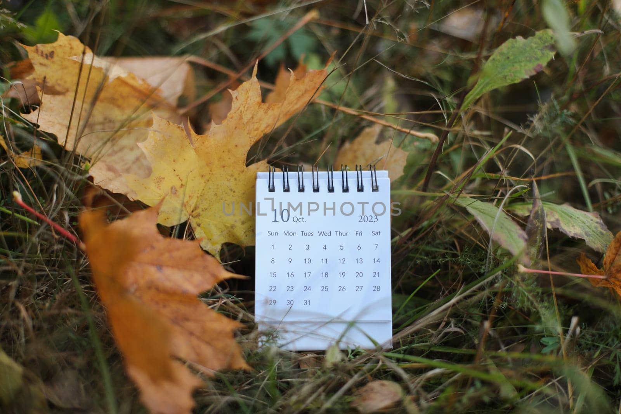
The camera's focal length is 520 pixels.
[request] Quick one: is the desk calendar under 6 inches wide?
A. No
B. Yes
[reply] B
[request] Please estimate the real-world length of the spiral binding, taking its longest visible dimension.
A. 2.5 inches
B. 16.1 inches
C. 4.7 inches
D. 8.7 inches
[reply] A
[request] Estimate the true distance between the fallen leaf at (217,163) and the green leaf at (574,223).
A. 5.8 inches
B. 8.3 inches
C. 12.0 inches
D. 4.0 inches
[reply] B
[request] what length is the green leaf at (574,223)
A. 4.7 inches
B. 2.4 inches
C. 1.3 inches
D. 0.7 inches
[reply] B
